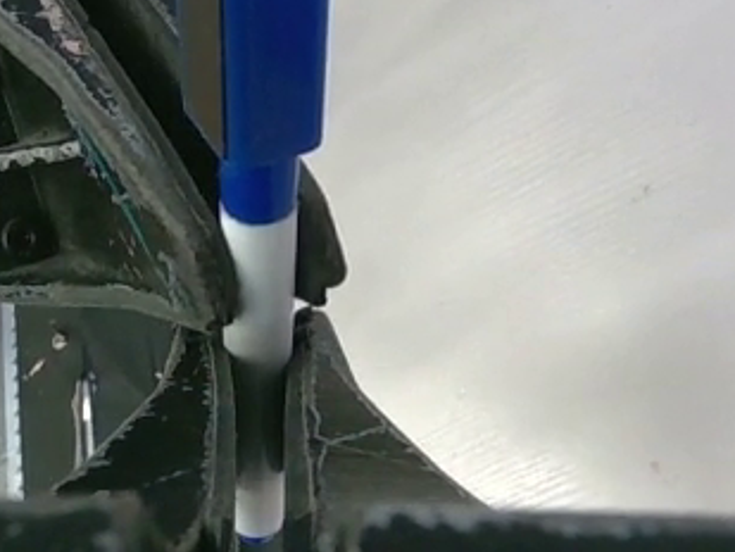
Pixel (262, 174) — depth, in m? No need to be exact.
0.10 m
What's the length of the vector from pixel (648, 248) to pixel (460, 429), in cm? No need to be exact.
10 cm
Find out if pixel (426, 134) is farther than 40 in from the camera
no
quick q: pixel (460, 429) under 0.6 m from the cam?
yes
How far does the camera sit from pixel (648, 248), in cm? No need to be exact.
36 cm
